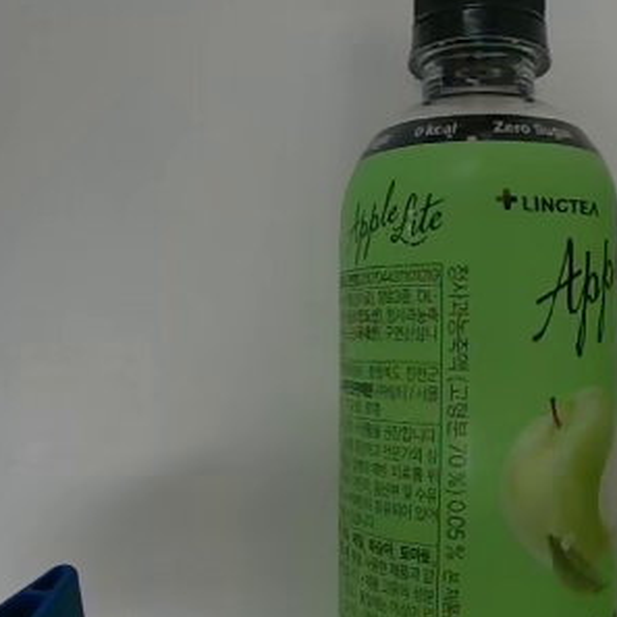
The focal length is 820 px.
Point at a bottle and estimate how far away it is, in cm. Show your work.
Location: (478, 572)
Endpoints: (341, 441), (614, 443)
Apparent span = sqrt((614 - 341)^2 + (443 - 441)^2) = 273 px
Actual span: about 5.7 cm
Depth = focal length * actual span / apparent span = 820 * 5.7 / 273 = 17.1 cm
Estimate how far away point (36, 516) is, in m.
0.20
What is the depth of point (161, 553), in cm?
20.4
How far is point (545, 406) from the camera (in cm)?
16.0
